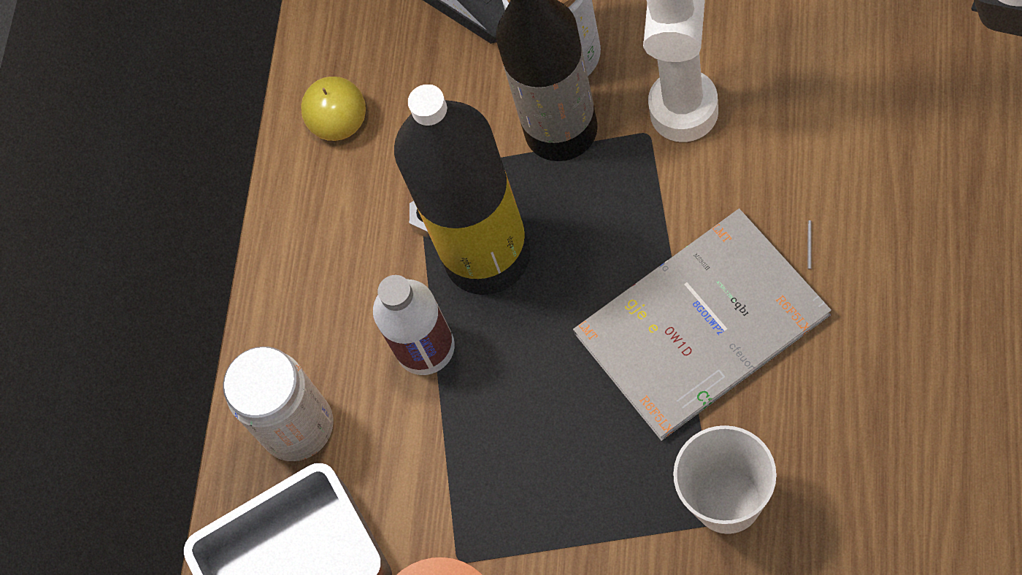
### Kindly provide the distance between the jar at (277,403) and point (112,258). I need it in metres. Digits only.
0.42

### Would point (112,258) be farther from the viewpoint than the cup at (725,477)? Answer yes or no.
yes

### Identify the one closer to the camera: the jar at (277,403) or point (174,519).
jar at (277,403)

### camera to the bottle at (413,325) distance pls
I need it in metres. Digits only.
1.50

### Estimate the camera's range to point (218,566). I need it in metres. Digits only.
1.55

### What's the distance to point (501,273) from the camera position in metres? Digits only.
1.58

